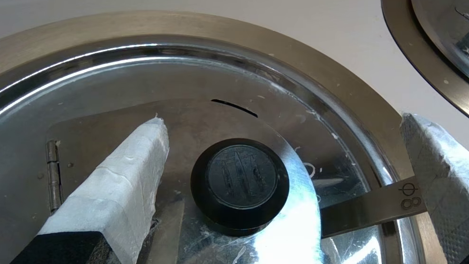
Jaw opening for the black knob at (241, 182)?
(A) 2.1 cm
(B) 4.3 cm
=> (B) 4.3 cm
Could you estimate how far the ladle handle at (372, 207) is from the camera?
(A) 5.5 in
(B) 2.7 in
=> (A) 5.5 in
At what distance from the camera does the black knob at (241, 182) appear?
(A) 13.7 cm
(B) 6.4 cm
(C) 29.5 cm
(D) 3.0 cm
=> (A) 13.7 cm
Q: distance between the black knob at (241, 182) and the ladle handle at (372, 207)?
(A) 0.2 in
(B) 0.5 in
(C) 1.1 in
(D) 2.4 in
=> (D) 2.4 in
